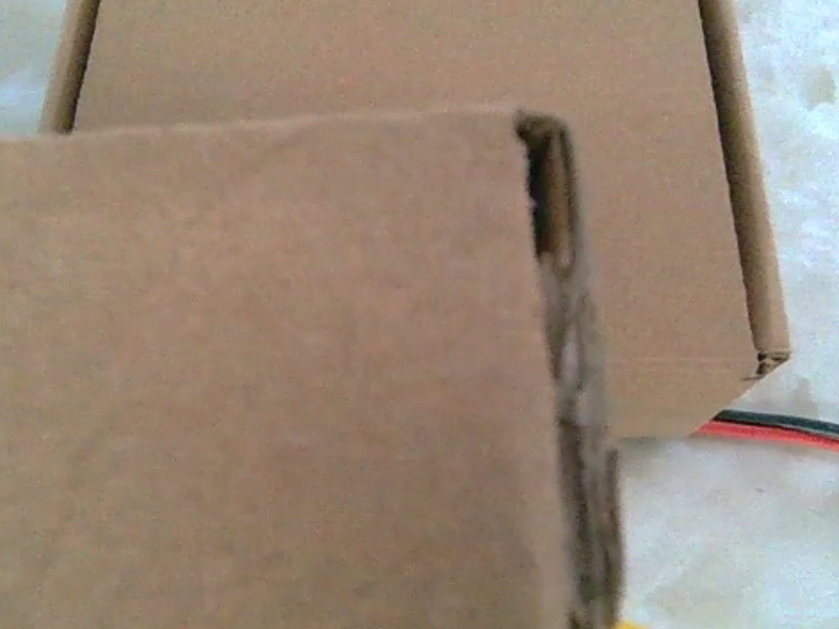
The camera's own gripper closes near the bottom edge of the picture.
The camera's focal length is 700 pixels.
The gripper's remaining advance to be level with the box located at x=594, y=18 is 11 cm.
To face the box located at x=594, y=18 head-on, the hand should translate 4 cm right and 7 cm up.
